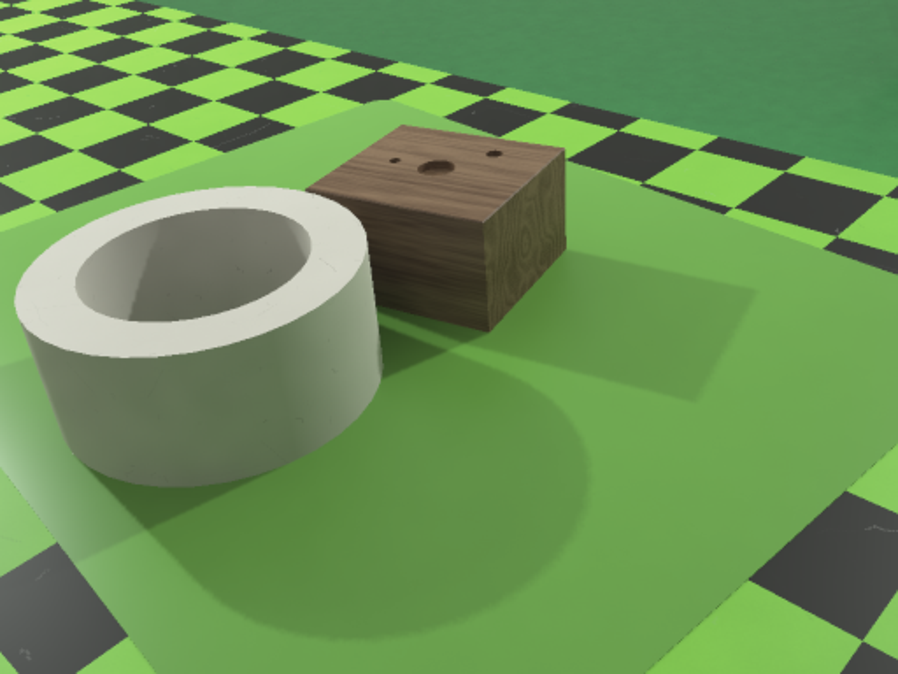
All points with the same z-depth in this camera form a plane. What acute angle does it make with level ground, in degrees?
57°
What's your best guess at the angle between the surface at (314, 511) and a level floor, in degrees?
0°
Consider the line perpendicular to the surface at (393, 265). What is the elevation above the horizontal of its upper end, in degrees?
0°
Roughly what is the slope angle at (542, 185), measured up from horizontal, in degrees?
90°
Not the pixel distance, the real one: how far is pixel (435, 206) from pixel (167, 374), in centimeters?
12cm
